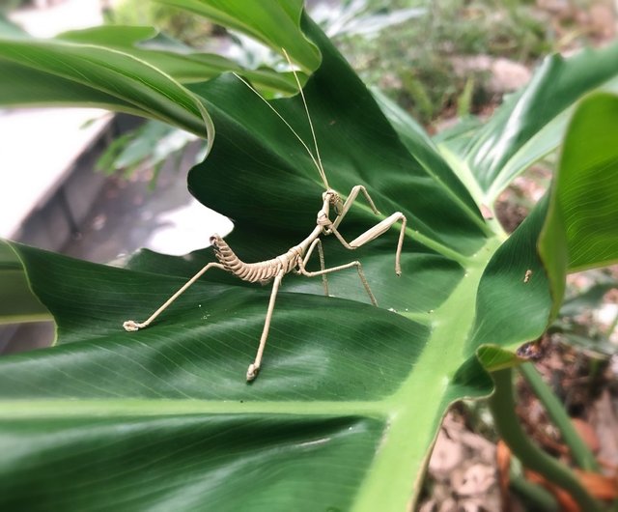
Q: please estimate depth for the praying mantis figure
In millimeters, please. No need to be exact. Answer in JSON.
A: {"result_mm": 338}
